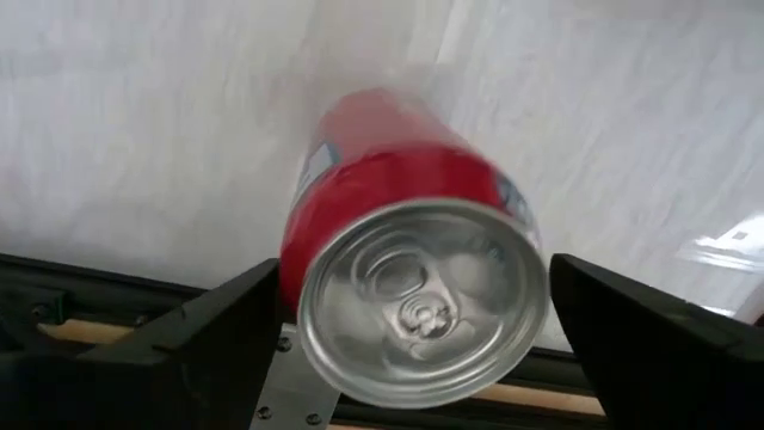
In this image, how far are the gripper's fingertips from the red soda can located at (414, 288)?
1.3 cm.
